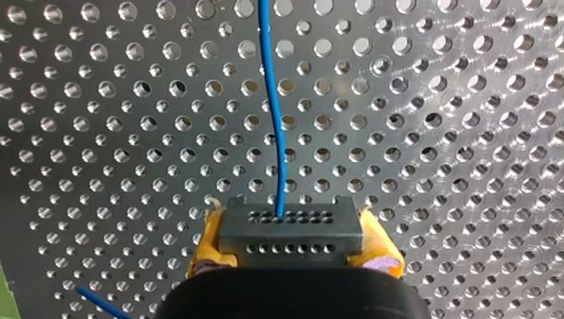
3D distance between the point at (1, 273) and the point at (499, 222): 341 millimetres
the connector z-depth: 111 millimetres
